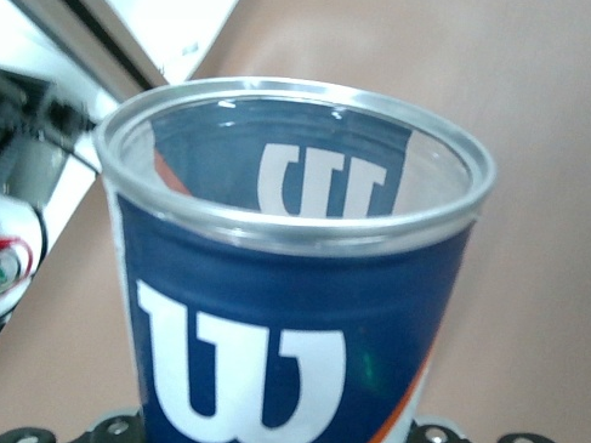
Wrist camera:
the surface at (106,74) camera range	350 millimetres
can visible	yes
